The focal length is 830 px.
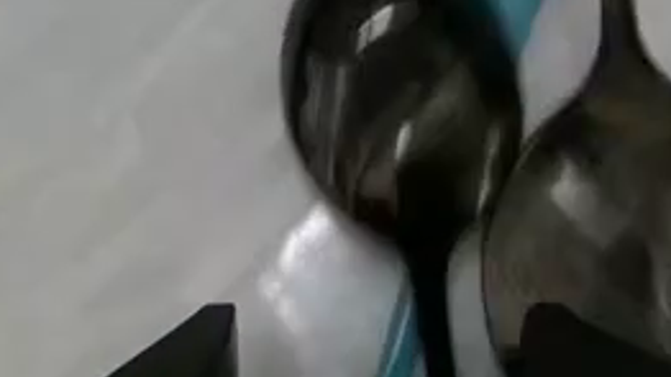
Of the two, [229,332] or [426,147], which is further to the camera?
[426,147]

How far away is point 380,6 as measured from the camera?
12.1 centimetres

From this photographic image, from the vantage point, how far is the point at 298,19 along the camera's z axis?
0.406 ft

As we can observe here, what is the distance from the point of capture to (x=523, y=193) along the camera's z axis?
0.12m

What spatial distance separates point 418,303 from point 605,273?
26mm

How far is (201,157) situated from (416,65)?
36mm

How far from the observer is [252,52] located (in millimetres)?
132

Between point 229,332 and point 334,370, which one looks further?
point 334,370

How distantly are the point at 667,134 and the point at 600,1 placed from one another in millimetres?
24

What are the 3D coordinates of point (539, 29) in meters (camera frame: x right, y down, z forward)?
(0.031, -0.025, 0.130)

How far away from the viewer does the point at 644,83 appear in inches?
4.94

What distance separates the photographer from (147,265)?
12.6cm

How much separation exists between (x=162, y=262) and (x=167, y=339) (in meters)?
0.04

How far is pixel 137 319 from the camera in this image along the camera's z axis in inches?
4.91

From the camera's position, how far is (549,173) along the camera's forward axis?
12.1cm

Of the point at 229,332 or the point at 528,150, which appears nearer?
the point at 229,332

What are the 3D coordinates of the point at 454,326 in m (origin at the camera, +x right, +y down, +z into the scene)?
(0.017, 0.020, 0.121)

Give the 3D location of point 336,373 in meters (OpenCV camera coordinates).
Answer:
(0.000, 0.027, 0.120)

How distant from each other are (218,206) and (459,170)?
3.7 centimetres

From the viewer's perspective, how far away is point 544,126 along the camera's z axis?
0.12 meters

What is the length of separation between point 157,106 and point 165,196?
0.58 inches
